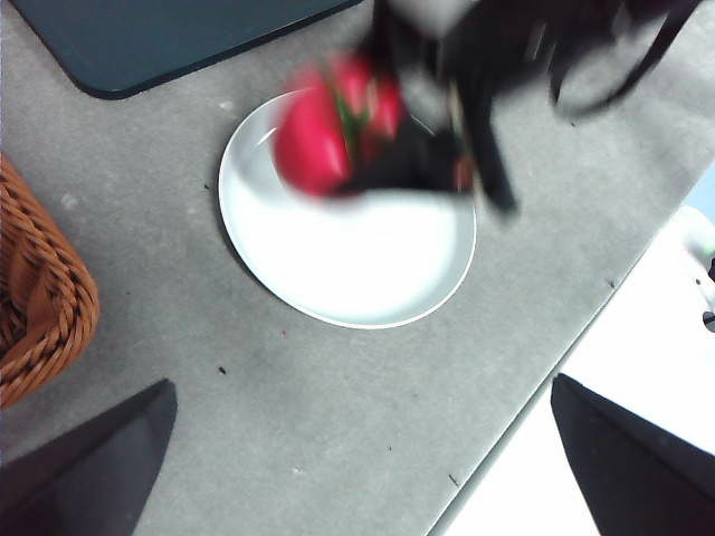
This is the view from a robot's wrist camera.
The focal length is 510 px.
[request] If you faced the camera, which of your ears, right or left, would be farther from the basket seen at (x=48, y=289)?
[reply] Left.
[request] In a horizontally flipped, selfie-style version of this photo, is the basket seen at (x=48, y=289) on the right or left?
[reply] Right.
